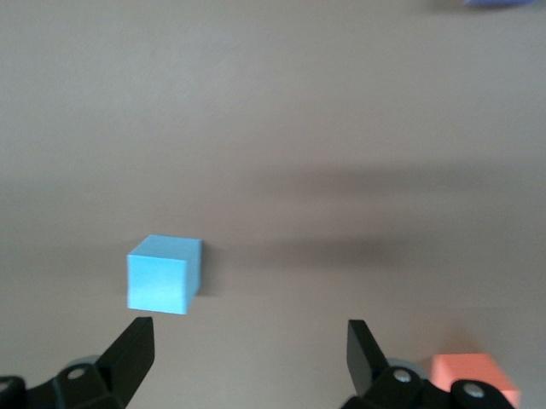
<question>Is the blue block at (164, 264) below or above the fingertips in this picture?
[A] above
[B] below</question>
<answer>A</answer>
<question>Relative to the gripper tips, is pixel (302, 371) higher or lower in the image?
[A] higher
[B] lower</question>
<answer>B</answer>
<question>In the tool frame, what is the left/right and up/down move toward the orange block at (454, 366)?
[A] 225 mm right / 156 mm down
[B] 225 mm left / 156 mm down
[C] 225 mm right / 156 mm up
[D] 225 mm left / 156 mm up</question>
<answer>A</answer>
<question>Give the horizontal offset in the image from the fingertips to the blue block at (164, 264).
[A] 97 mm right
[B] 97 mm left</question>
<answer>B</answer>
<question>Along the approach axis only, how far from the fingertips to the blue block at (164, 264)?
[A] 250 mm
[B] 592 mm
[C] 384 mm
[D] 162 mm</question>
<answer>D</answer>
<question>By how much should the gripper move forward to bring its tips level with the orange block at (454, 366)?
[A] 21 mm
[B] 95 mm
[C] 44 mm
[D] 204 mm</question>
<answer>D</answer>
